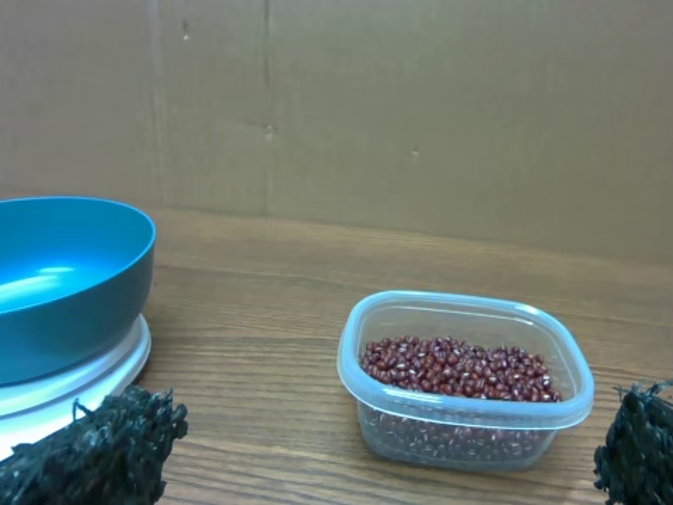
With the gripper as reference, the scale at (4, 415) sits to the left.
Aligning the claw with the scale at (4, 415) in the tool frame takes 22.8 cm left and 12.6 cm down.
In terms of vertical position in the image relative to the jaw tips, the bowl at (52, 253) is further up.
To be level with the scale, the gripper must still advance 12.5 cm.
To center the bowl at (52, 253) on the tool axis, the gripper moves 27.7 cm left and 8.2 cm down.
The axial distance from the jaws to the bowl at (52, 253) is 25.5 cm.
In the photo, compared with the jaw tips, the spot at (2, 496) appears lower.
